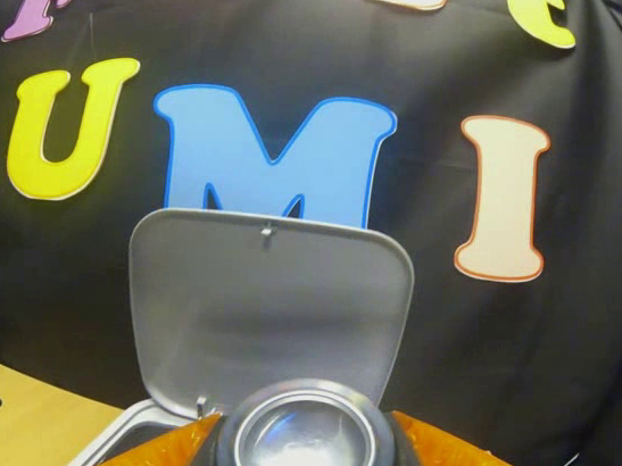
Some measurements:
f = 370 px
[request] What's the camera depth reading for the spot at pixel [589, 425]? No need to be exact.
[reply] 47 cm.
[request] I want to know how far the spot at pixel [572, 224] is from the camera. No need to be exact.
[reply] 49 cm.
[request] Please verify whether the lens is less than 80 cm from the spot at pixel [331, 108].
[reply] Yes.
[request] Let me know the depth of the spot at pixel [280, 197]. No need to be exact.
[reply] 47 cm.
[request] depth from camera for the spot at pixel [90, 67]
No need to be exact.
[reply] 45 cm.
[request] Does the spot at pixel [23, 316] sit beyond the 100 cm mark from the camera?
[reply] No.
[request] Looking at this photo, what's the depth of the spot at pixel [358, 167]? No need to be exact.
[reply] 48 cm.
